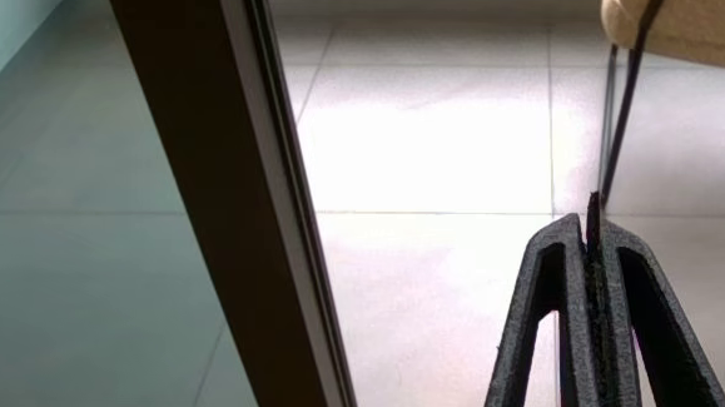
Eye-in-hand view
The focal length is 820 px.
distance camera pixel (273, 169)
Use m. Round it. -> Estimated at 0.77 metres.
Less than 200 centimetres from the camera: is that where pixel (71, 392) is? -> Yep
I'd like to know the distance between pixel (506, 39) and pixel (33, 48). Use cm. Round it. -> About 164 centimetres, straight-line.
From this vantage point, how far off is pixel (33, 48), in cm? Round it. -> It's about 77 centimetres away.
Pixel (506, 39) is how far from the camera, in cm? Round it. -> 223 centimetres.
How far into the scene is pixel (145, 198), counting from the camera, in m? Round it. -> I'd estimate 0.86 metres.
